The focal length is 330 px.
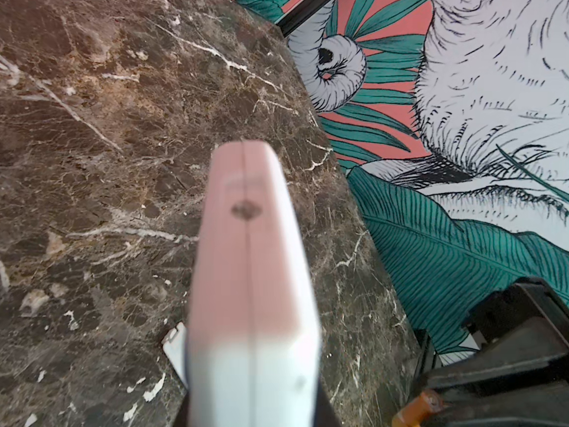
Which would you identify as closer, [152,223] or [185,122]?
[152,223]

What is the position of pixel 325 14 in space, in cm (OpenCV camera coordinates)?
(9.7, -44.3, 75.2)

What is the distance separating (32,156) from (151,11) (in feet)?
0.835

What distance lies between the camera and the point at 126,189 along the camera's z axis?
27.6 cm

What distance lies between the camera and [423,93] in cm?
69.2

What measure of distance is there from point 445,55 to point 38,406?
768mm

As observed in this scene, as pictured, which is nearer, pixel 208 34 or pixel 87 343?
pixel 87 343

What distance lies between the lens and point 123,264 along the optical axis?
0.255 meters

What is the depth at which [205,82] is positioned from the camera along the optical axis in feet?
1.381

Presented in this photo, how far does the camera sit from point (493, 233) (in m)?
0.685

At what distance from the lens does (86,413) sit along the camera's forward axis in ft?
0.684

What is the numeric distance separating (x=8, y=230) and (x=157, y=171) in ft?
0.435

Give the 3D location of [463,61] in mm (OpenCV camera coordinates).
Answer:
(343, -278, 650)

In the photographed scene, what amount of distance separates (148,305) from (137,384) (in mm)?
50

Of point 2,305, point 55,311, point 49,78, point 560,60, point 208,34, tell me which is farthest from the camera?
point 560,60

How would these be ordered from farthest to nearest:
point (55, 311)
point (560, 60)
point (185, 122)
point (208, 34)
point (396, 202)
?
1. point (396, 202)
2. point (560, 60)
3. point (208, 34)
4. point (185, 122)
5. point (55, 311)

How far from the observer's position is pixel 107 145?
272mm

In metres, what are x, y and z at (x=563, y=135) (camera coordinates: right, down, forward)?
(0.474, -0.129, 0.604)

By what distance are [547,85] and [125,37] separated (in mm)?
683

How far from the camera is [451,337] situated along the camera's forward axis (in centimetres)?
75.8

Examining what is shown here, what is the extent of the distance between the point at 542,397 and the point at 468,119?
0.593 meters

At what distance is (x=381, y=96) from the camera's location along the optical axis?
2.399ft

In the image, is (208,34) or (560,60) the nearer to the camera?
(208,34)
